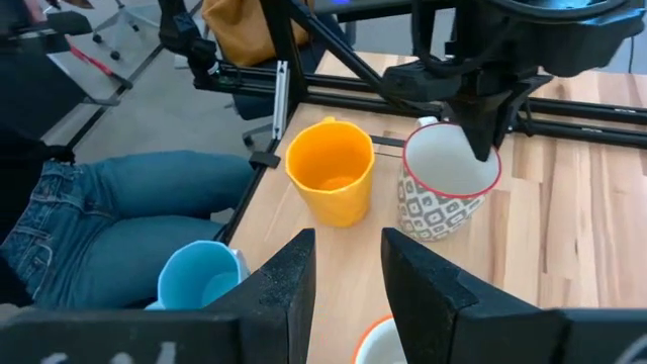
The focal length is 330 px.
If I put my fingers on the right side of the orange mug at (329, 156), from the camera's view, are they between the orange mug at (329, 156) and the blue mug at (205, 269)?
no
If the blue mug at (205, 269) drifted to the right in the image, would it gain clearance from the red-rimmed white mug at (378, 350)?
no
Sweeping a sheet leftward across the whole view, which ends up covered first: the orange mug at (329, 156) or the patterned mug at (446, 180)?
the patterned mug
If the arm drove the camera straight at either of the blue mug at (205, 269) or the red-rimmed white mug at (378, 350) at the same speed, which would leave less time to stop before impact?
the red-rimmed white mug
